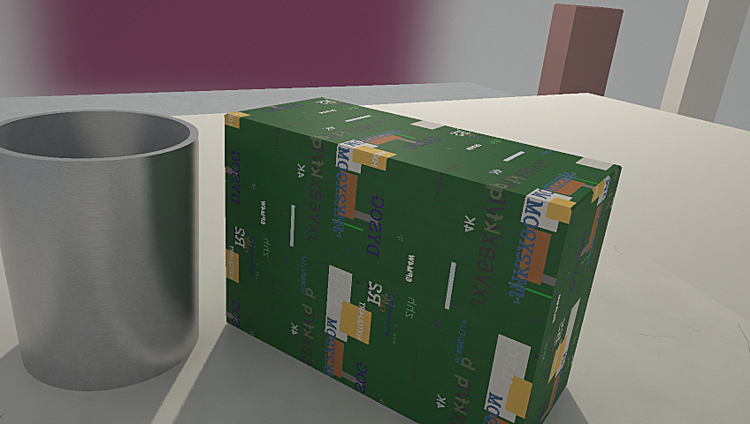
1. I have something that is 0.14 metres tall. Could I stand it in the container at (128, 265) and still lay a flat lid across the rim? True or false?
False.
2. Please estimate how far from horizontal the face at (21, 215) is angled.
Around 89 deg.
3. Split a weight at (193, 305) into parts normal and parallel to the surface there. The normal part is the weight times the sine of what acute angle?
Around 1 deg.
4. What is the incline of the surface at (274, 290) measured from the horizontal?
Around 90 deg.
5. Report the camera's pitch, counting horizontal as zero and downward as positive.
Around 22 deg.
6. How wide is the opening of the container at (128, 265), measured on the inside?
Around 0.08 metres.
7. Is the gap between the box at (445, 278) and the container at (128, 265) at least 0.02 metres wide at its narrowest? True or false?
False.
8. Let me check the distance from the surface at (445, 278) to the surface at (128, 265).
Around 0.13 metres.
